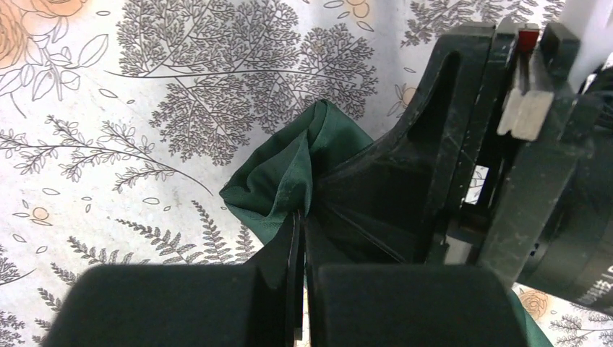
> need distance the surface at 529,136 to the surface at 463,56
Around 2.6 cm
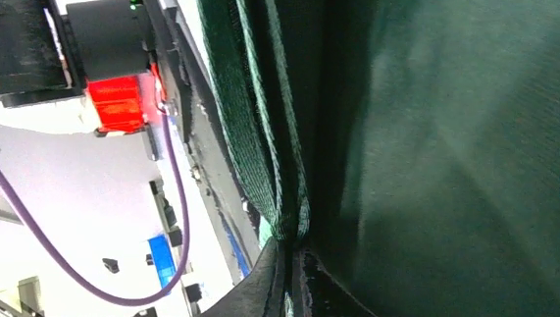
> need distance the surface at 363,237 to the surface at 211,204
Around 23.2 cm
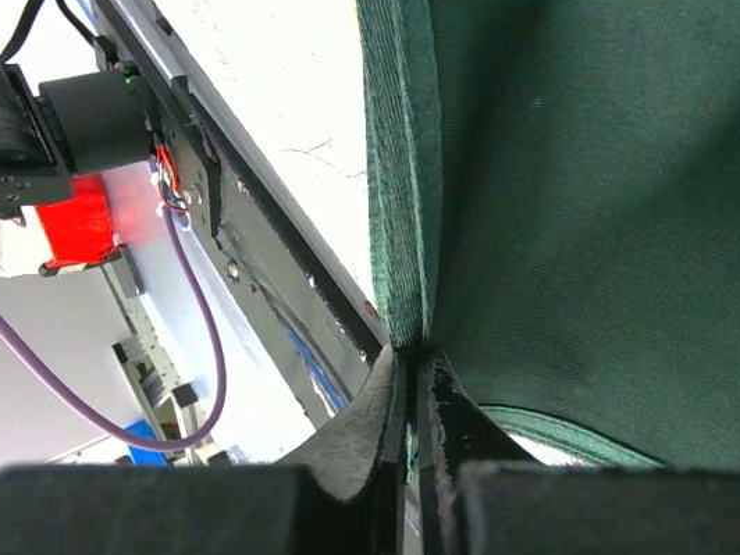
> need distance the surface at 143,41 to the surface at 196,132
Around 9.0 cm
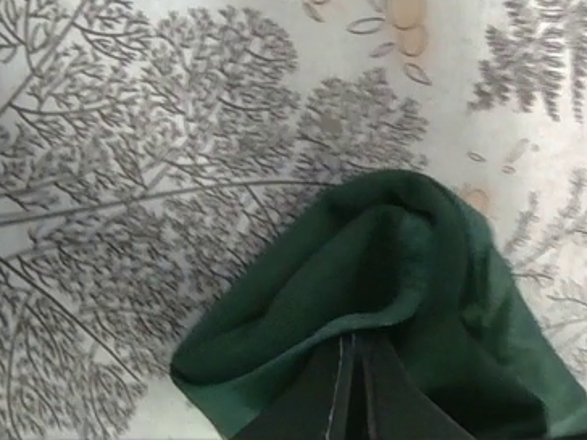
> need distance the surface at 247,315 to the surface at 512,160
Around 9.4 cm
